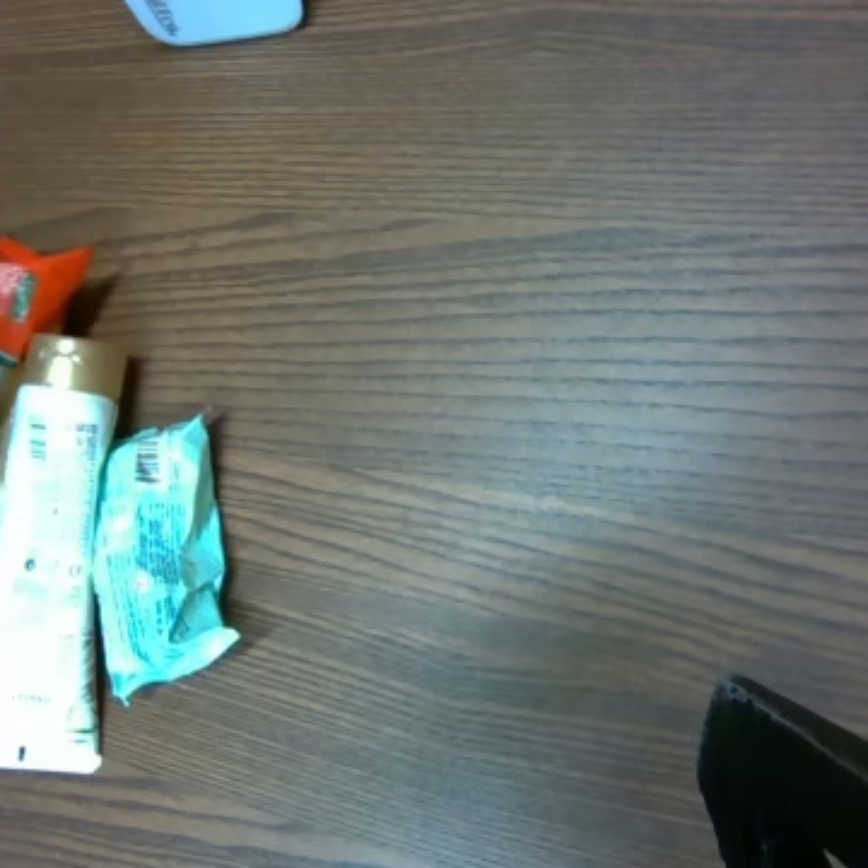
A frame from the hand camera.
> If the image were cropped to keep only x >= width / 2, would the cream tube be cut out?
Yes
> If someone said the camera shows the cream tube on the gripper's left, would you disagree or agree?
Agree
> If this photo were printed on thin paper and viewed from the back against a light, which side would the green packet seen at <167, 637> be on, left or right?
Right
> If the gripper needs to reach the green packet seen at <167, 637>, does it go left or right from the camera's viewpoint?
Left
